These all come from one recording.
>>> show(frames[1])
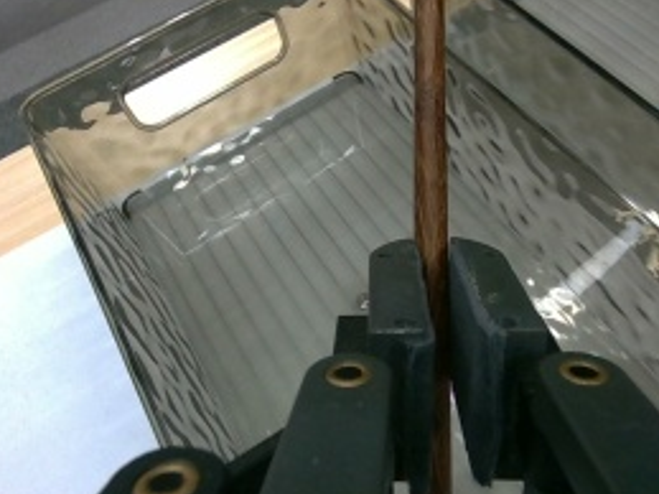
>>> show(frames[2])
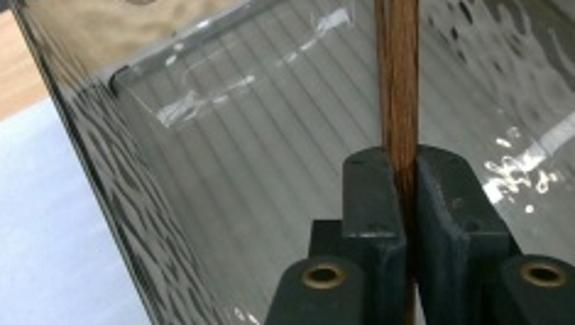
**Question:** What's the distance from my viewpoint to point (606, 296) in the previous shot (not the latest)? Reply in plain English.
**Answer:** Roughly 20.0 cm from the viewpoint.

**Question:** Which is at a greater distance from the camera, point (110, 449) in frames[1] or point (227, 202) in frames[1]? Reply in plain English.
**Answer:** Farther: point (227, 202) in frames[1]

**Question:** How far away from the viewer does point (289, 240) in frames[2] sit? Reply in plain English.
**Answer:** Its depth is about 22.4 cm.

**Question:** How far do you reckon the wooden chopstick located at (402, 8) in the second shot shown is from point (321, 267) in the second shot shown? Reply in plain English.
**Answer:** Roughly 4.5 cm.

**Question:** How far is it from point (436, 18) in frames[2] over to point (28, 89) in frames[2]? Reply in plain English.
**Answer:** 22.5 cm or so.

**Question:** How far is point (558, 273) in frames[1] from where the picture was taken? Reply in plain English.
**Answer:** That's 22.5 cm.

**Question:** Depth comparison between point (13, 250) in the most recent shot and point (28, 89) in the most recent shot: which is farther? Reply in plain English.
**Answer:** Point (28, 89) in the most recent shot, I'd say.

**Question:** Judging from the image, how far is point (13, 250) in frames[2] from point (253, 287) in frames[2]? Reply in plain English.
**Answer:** Just about 11.1 cm.

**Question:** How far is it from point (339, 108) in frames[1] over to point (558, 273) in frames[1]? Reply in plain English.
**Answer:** It's about 14.8 cm.

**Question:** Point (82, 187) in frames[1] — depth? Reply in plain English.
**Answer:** Estimated at 25.2 cm.

